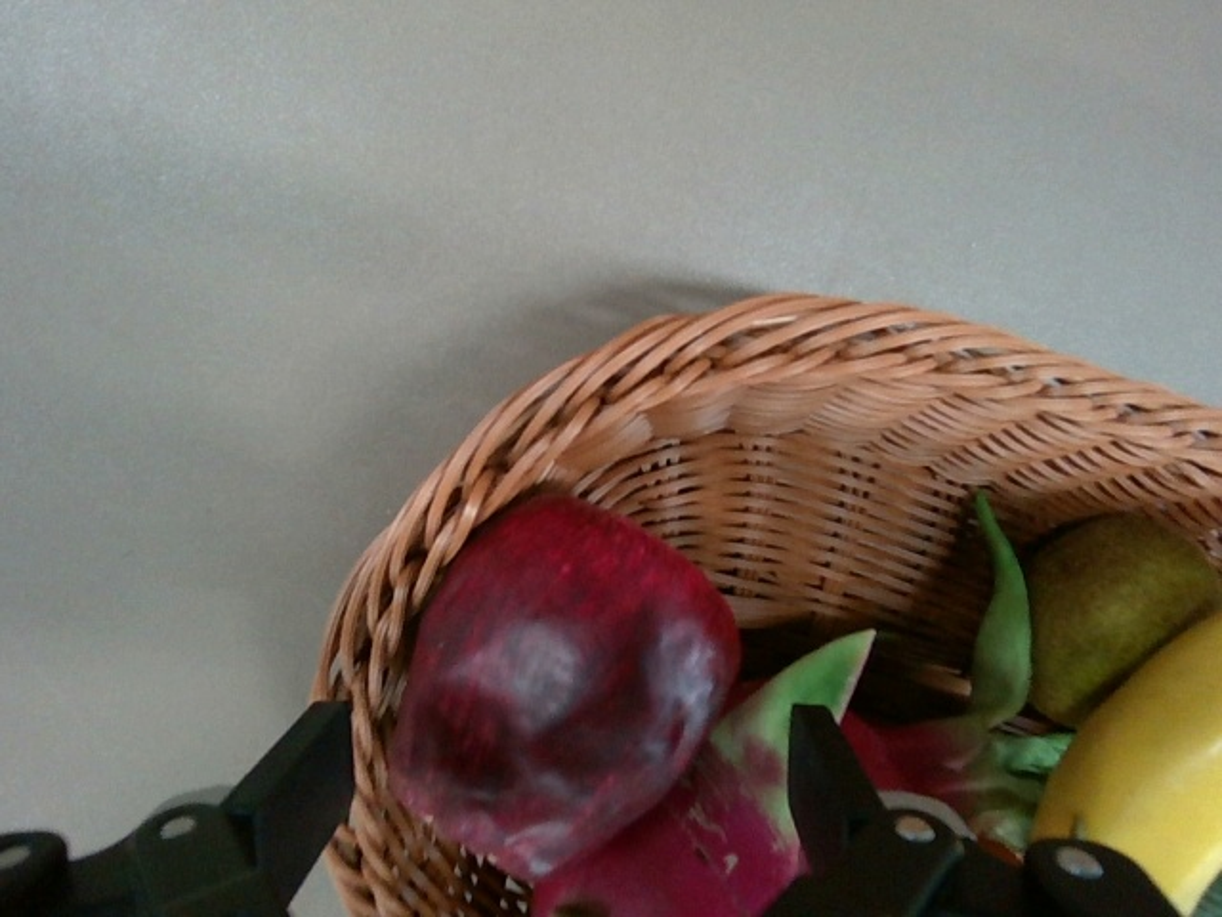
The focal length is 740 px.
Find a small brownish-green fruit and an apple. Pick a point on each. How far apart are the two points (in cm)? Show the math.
Small brownish-green fruit: at (1114, 602), depth ≈ 20.5 cm
Apple: at (560, 677), depth ≈ 14.9 cm
Gap across the image ≈ 15.0 cm
Depth gap = 20.5 − 14.9 = 5.6 cm
Distance = √(gap across the image² + depth gap²) = √(15.0² + 5.6²) = 16.0 cm
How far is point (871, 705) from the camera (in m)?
0.24
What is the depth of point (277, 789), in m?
0.12
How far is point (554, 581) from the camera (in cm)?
15.2
